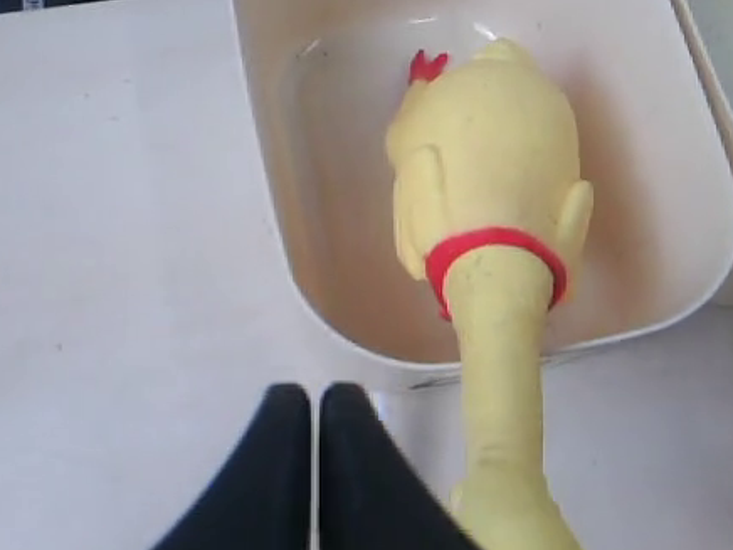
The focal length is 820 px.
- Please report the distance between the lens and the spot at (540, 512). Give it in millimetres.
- 242 millimeters.
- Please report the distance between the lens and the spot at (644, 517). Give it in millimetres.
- 431 millimeters.
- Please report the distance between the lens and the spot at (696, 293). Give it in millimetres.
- 317 millimeters.
